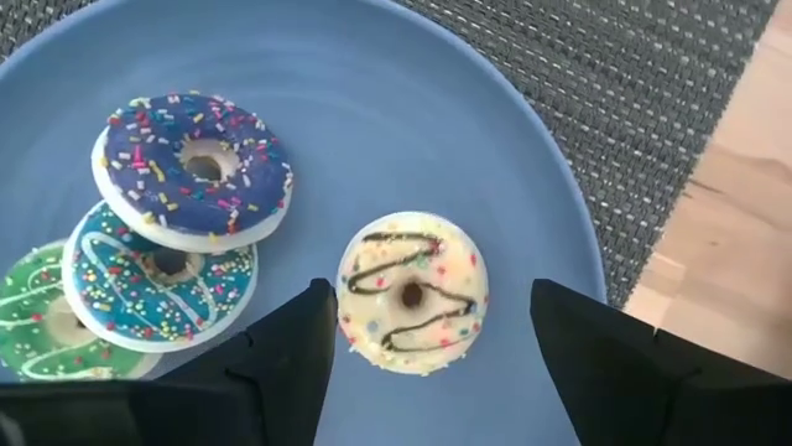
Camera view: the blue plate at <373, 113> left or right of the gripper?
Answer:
That's left.
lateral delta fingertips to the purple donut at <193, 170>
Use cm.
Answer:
From here, 7.1 cm left.
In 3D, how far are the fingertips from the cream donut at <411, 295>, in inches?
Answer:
Around 0.3 in, I'd say.
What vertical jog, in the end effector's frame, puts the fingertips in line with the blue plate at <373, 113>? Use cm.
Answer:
Shift 4.5 cm up.
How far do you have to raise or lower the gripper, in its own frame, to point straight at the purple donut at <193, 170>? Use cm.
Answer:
Move the gripper 3.0 cm up.
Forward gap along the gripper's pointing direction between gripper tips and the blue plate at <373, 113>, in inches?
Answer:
1.5 in in the pointing direction.
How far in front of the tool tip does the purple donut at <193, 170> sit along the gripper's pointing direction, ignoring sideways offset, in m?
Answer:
Around 0.021 m to go.
